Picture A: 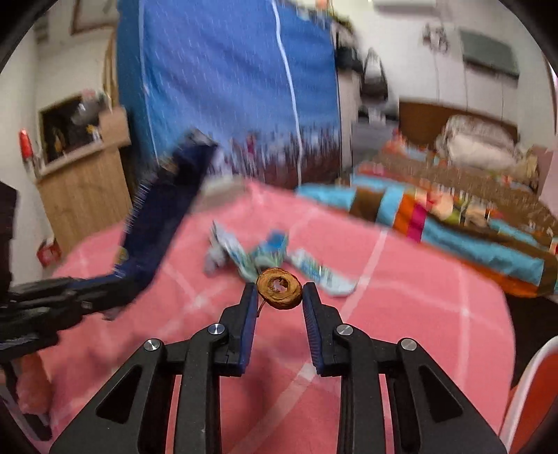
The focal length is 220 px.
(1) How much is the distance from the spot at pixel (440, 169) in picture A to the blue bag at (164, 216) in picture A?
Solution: 1.441 m or so.
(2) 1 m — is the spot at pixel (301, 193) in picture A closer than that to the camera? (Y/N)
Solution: Y
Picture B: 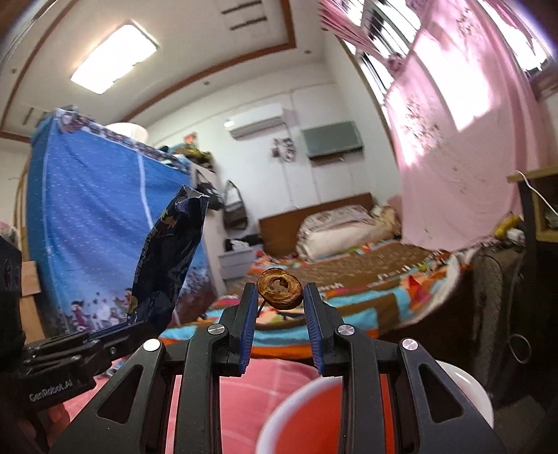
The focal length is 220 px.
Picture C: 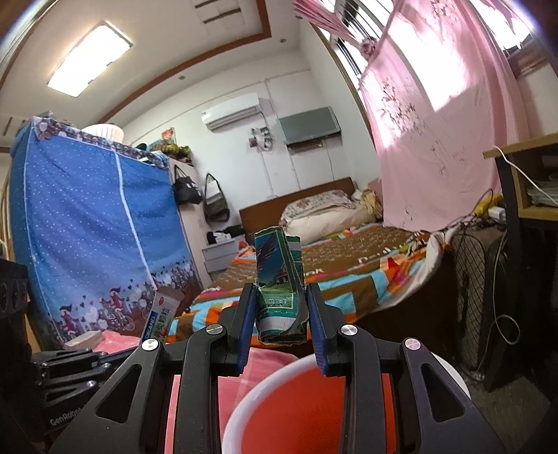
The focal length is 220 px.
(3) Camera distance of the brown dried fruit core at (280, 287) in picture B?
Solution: Roughly 0.123 m.
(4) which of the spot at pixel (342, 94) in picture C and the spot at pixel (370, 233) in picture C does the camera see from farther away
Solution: It's the spot at pixel (342, 94) in picture C.
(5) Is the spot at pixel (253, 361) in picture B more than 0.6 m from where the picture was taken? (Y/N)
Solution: N
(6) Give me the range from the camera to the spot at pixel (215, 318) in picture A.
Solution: Looks like 0.151 m.
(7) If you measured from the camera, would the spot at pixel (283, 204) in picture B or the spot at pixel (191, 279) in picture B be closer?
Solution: The spot at pixel (191, 279) in picture B is nearer.
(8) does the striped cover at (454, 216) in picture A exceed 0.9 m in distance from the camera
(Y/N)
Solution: N
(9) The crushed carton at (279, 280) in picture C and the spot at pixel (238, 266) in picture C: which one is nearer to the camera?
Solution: The crushed carton at (279, 280) in picture C, it seems.
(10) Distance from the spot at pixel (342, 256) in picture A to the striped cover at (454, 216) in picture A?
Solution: That's roughly 0.424 m.
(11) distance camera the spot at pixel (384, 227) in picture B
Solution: Depth: 1.891 m.
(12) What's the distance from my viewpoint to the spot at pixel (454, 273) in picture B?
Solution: Around 0.489 m.
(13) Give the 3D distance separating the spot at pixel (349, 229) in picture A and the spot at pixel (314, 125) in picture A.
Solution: My estimate is 1.209 m.
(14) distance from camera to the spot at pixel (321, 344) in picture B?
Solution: 0.069 m from the camera.
